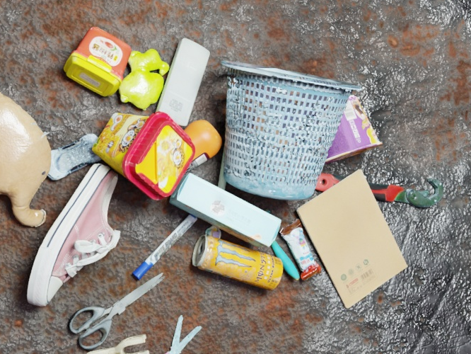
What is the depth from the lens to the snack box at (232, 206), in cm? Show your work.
Edge pixels: (177, 187), (276, 237)
Physical size across the view ≈ 18.1 cm
Size in the image = √((276 − 177)² + (237 − 187)²) = 111 px
Focal length ≈ 650 px
Distance from the camera = focal length × physical size ÷ size in the image = 650 × 18.1 ÷ 111 = 106.0 cm
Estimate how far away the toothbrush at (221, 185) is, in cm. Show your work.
Edge pixels: (223, 166), (208, 235)
Physical size across the view ≈ 12.1 cm
Size in the image = √((223 − 208)² + (235 − 166)²) = 71 px
Distance from the camera = focal length × physical size ÷ size in the image = 650 × 12.1 ÷ 71 = 110.8 cm
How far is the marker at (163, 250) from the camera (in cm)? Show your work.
Edge pixels: (194, 216), (134, 277)
Physical size across the view ≈ 14.3 cm
Size in the image = √((194 − 134)² + (277 − 216)²) = 86 px
Distance from the camera = focal length × physical size ÷ size in the image = 650 × 14.3 ÷ 86 = 108.1 cm
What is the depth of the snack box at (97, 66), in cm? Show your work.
Edge pixels: (114, 36), (85, 87)
Physical size across the view ≈ 9.5 cm
Size in the image = √((114 − 85)² + (87 − 36)²) = 59 px
Distance from the camera = focal length × physical size ÷ size in the image = 650 × 9.5 ÷ 59 = 104.7 cm
